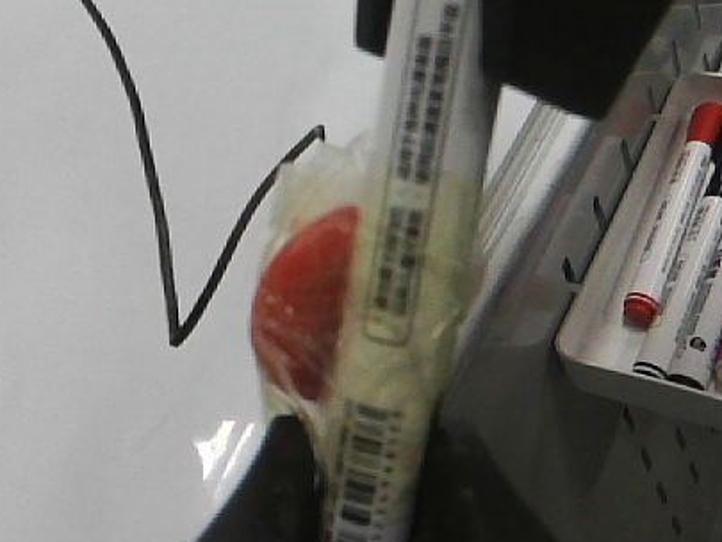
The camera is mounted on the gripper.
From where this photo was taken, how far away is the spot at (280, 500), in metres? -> 0.091 m
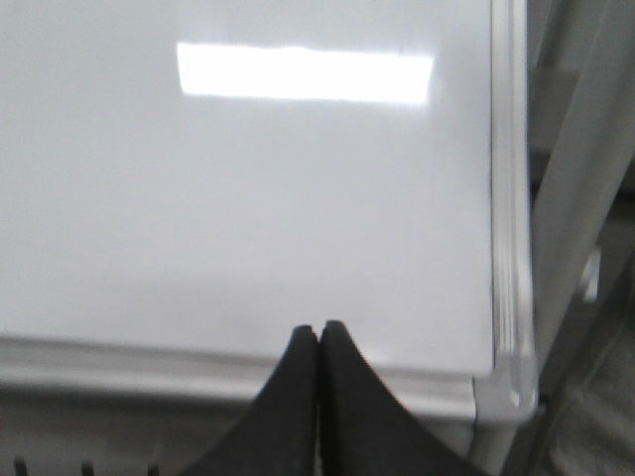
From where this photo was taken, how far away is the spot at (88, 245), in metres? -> 0.224 m
